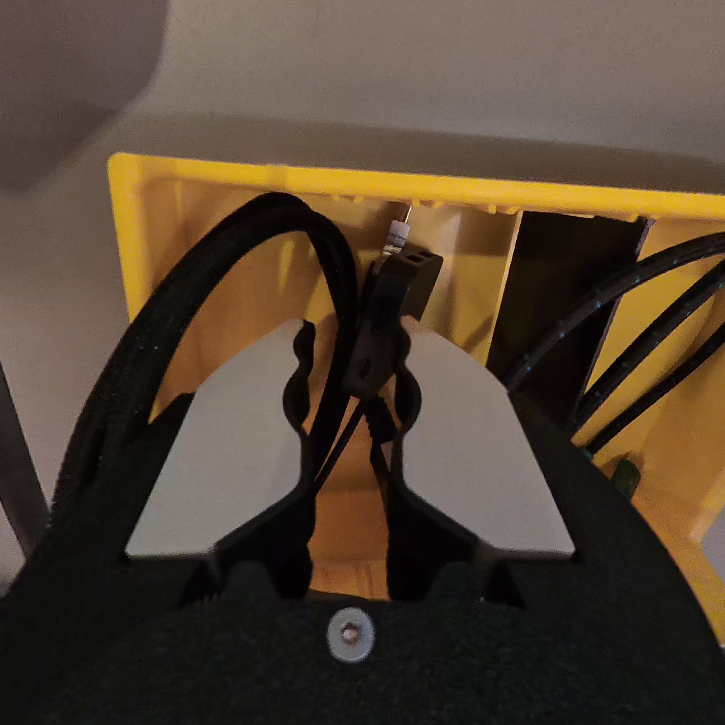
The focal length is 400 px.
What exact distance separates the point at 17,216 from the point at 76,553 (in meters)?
0.177

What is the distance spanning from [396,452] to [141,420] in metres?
0.054

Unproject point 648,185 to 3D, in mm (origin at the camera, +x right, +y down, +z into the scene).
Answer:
(141, -87, 199)

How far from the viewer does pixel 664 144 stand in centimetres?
19.0

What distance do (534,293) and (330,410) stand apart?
107 millimetres

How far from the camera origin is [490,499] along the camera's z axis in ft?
0.230

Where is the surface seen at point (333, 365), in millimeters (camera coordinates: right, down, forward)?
(-13, 1, 185)

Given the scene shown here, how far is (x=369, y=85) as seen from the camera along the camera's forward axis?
0.539ft

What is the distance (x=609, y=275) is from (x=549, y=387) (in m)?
0.051

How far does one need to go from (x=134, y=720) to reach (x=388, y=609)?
0.096 ft

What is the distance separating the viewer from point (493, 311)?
0.218 metres

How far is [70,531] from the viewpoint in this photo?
0.211 feet

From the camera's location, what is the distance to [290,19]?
15.1 cm

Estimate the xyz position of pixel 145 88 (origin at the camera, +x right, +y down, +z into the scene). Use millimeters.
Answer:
(-85, -108, 155)

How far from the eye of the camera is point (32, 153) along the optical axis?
0.527 ft

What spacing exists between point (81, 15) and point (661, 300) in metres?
0.298

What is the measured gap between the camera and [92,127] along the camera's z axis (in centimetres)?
15.9

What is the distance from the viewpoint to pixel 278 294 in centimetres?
20.1
